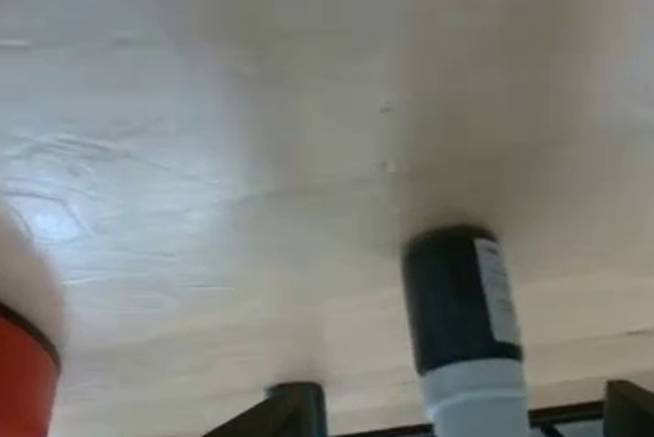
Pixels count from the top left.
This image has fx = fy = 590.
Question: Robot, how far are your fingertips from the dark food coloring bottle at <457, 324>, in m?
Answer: It's 0.021 m.

